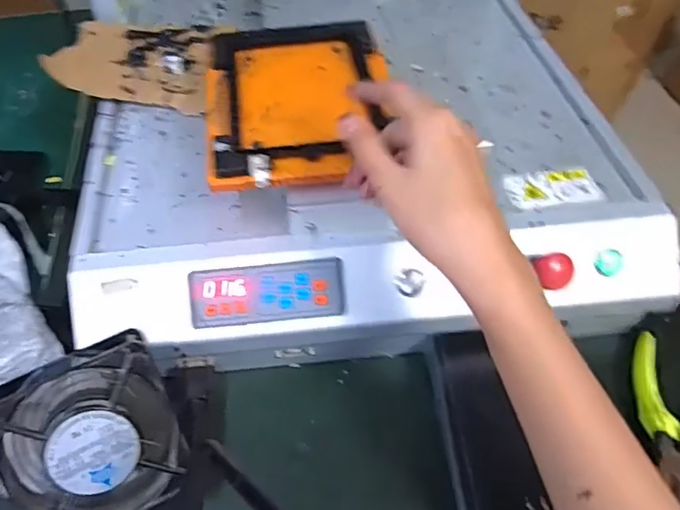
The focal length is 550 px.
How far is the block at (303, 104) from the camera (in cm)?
45.1
